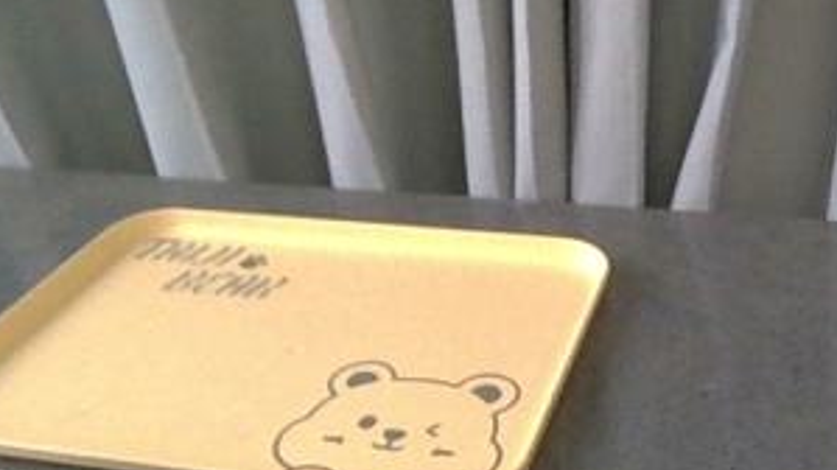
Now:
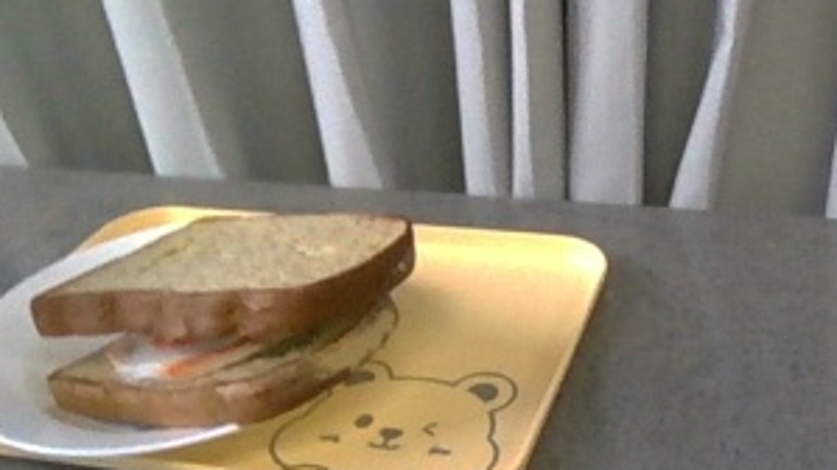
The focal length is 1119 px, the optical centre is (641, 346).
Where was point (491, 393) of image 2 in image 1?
[494, 394]
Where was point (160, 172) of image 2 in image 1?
[164, 174]
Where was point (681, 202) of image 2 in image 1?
[683, 205]
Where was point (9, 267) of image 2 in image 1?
[13, 268]
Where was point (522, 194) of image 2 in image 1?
[524, 196]
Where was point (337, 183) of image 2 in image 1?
[339, 185]
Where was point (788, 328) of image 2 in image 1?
[789, 330]
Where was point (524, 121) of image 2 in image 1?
[527, 124]
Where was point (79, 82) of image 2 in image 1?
[82, 84]
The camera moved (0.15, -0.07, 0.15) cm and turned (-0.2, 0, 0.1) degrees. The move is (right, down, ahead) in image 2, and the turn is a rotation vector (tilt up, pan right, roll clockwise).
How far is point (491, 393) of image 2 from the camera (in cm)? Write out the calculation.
Match in image 1: (494, 394)
Lens distortion: small
Corrected for the turn = (494, 394) rotated by (0.2, 0, -0.1) degrees = (494, 390)
Shift in x = 494 − 491 = 3 px, too small to triangulate
Depth by eye ≈ 53.5 cm
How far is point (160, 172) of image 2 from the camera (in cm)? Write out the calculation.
Match in image 1: (164, 174)
Lens distortion: small
Corrected for the turn = (164, 174) rotated by (0.2, 0, -0.1) degrees = (163, 171)
Shift in x = 163 − 160 = 3 px, too small to triangulate
Depth by eye ≈ 76.4 cm
